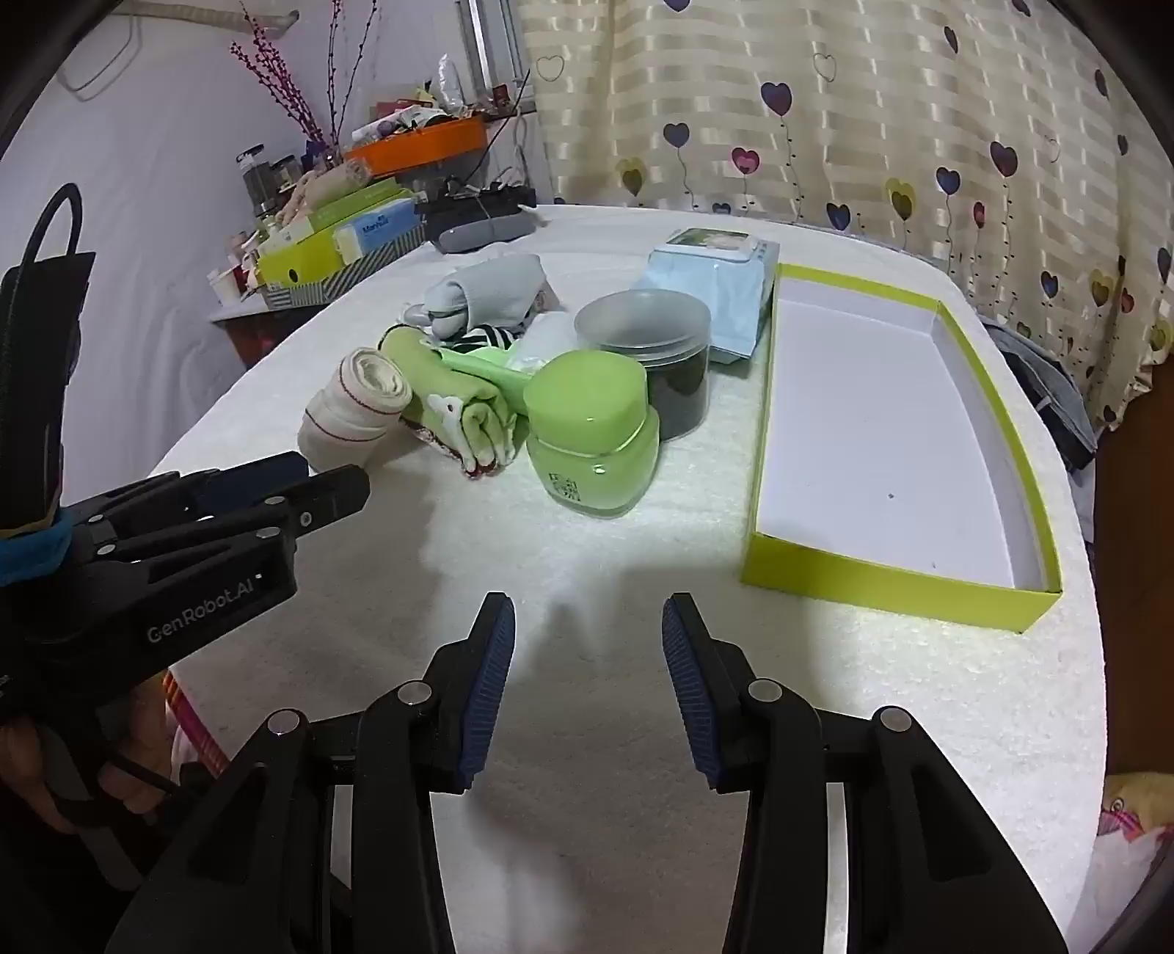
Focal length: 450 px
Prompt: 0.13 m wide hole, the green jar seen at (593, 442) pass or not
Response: Yes.

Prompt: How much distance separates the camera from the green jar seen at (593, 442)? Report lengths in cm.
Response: About 17.4 cm from the camera.

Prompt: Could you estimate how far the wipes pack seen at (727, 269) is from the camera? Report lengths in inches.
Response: Its depth is about 9.5 in.

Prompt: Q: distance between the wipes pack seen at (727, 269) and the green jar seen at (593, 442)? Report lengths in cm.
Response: Estimated: 15.7 cm.

